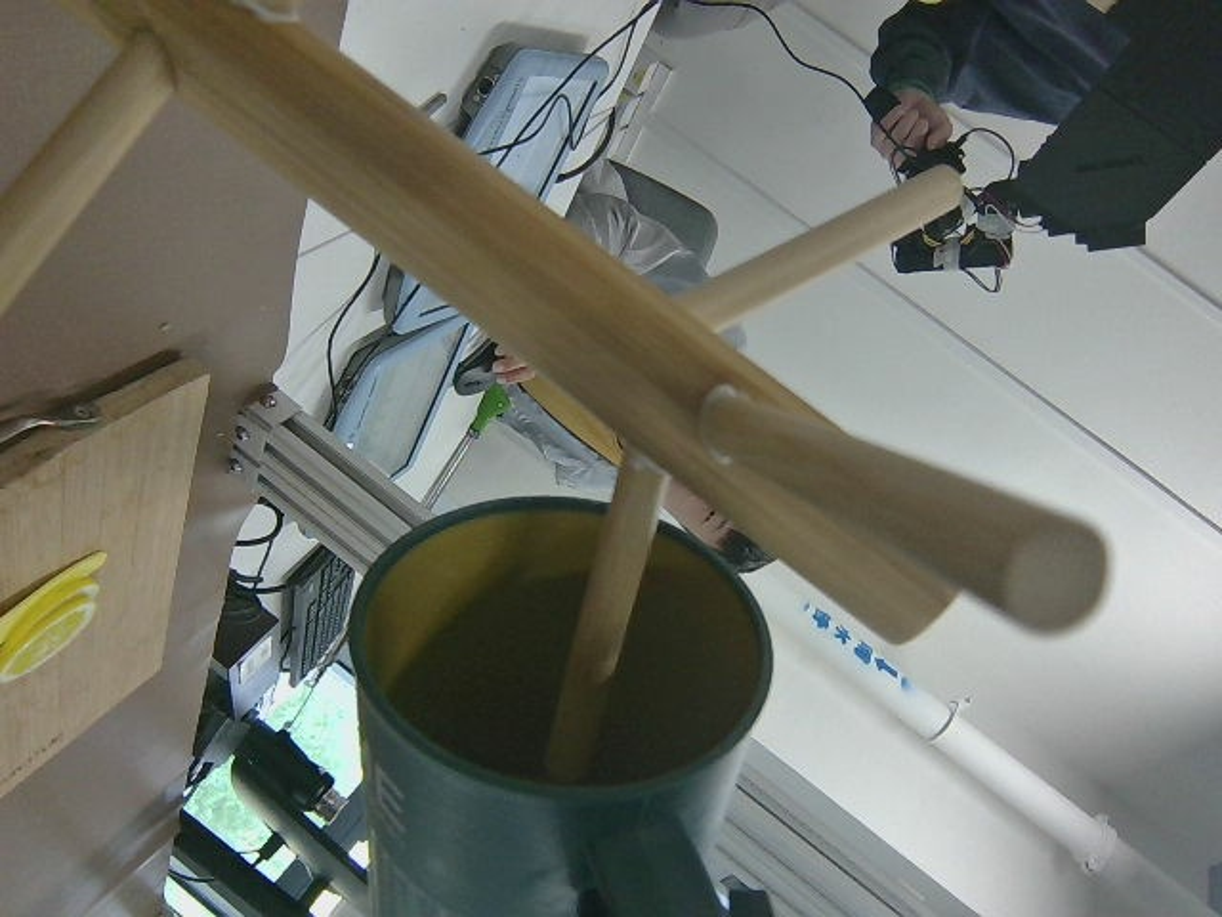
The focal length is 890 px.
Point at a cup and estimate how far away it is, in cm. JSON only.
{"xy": [464, 612], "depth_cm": 20.0}
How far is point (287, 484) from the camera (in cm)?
55.7
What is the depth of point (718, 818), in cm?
15.4
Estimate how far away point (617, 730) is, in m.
0.206
